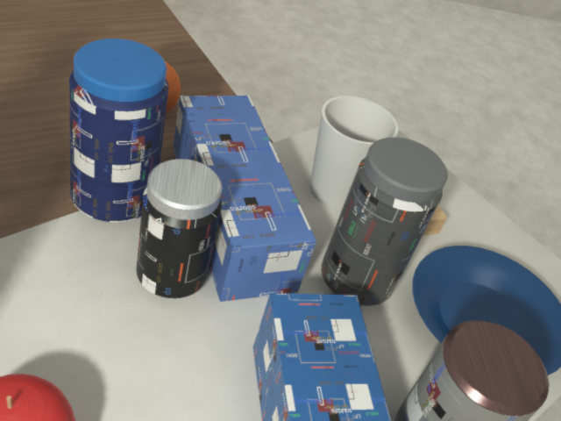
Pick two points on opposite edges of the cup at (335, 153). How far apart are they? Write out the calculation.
True size: about 10.7 cm
Endpoints: (310, 187), (373, 102)
Apparent size = sqrt((373 - 310)^2 + (187 - 102)^2) = 106 px
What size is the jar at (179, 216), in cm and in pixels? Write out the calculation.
True size: about 11.7 cm
Endpoints: (171, 297), (186, 159)
Apparent size = sqrt((186 - 171)^2 + (297 - 159)^2) = 139 px
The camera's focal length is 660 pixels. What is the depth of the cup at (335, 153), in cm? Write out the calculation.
Distance from the camera = focal length * true size / apparent size = 660 * 10.7 / 106 = 66.6 cm
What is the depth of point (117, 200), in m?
0.581
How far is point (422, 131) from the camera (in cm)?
209.9
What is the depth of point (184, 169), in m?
0.512
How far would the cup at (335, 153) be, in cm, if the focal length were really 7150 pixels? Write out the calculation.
Distance from the camera = focal length * true size / apparent size = 7150 * 10.7 / 106 = 721.7 cm
